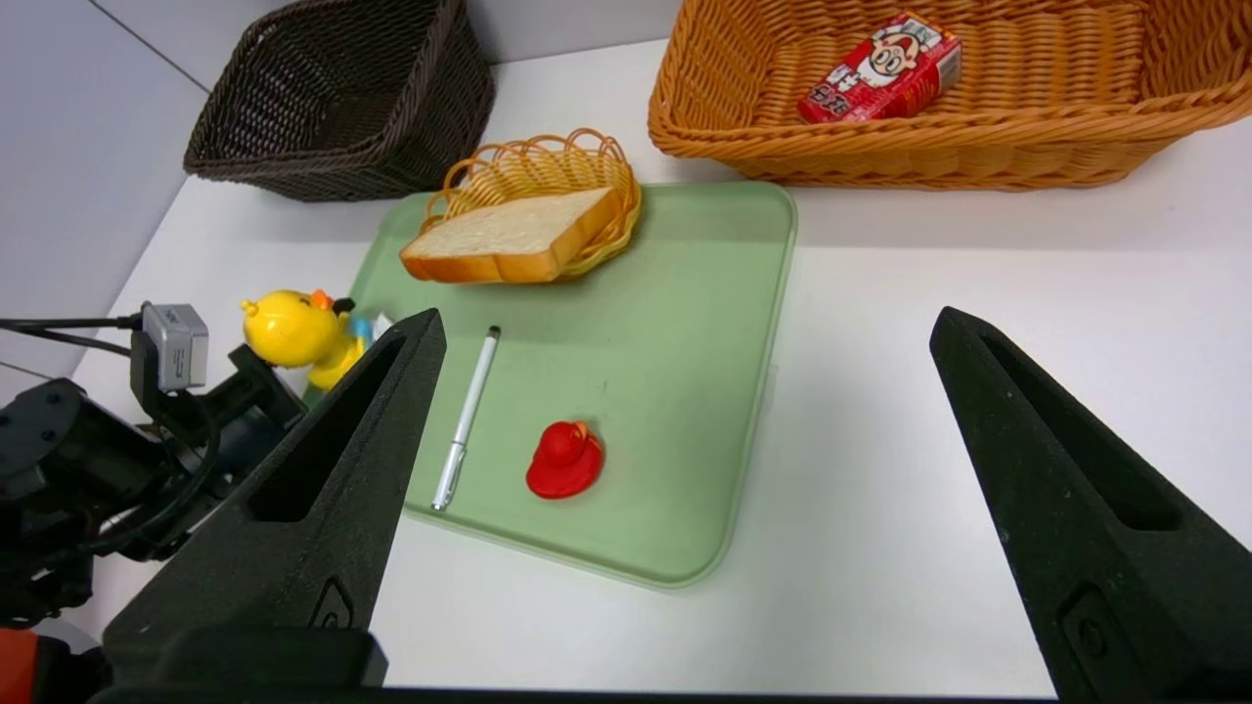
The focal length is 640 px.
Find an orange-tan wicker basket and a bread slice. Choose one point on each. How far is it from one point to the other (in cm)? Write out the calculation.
Orange-tan wicker basket: pixel (1101, 76), depth ≈ 35.9 cm
Bread slice: pixel (511, 242), depth ≈ 39.5 cm
Gap across the image ≈ 35.5 cm
Depth gap = 39.5 - 35.9 = 3.6 cm
Straight-line distance = √(gap across the image² + depth gap²) = √(35.5² + 3.6²) = 35.7 cm
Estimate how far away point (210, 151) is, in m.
0.615
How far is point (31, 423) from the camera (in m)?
0.341
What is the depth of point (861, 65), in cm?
39.2
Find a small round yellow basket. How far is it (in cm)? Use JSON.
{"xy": [550, 164], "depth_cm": 47.2}
